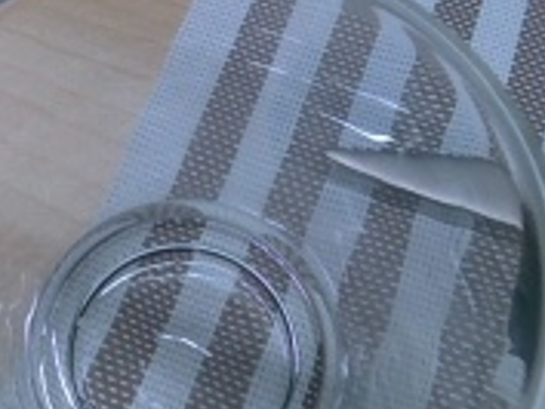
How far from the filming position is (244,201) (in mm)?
148

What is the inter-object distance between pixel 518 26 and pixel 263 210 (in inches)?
3.63

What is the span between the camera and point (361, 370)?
0.13m

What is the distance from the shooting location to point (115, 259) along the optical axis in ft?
0.48

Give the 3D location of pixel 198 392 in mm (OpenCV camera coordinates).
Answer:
(-16, 40, 142)

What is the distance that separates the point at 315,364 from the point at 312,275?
0.02 metres

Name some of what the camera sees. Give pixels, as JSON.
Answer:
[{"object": "clear empty glass", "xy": [186, 278]}]

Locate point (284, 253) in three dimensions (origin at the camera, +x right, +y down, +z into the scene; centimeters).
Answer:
(0.2, 1.1, 14.7)

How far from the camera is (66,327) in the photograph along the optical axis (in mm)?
136

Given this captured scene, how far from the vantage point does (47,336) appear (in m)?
0.13

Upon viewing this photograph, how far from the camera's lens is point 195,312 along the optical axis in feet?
0.49

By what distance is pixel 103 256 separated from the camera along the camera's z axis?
5.64 inches

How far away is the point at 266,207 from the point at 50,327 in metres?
0.05

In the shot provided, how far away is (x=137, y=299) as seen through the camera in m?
0.15

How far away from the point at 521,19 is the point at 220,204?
0.10 m
